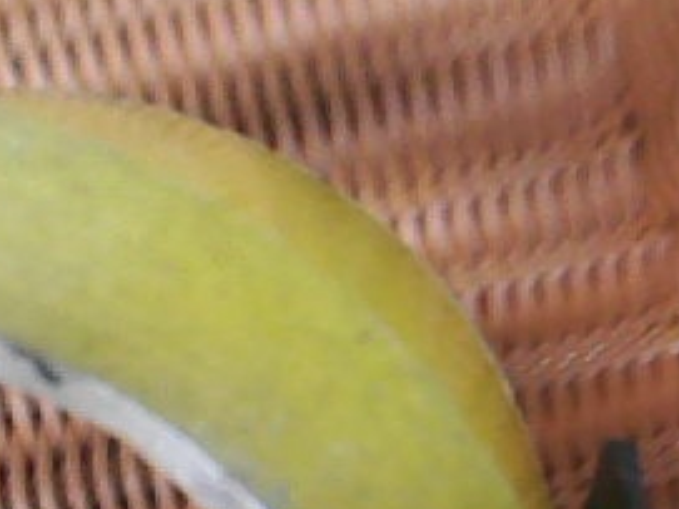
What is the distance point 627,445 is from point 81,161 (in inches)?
2.58

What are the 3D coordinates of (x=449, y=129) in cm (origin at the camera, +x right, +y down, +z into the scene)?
(2.1, -2.4, 23.4)

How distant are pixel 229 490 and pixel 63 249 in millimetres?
20

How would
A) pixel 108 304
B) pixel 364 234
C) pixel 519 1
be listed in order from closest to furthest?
pixel 108 304, pixel 364 234, pixel 519 1

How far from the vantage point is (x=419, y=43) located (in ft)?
0.780

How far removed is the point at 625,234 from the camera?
223 millimetres

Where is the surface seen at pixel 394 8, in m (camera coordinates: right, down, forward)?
(0.011, -0.047, 0.240)

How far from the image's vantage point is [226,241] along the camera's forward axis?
89 mm

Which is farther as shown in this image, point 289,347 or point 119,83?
point 119,83

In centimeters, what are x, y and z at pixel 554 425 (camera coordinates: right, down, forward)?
(3.9, 3.1, 21.8)

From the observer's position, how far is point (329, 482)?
8.9 cm

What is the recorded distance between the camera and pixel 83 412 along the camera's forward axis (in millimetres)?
89

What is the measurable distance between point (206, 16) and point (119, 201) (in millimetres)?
165

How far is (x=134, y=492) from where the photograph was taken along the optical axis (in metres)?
0.230

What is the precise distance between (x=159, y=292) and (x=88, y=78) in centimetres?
16.8

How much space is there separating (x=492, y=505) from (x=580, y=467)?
5.10 inches

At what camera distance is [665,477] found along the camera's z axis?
0.692ft

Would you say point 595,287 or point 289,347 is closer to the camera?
point 289,347

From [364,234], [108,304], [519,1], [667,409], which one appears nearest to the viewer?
[108,304]

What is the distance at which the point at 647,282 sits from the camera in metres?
0.220

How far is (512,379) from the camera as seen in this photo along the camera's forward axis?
222 millimetres

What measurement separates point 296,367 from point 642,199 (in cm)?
14.9

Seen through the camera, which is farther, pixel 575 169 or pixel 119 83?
pixel 119 83
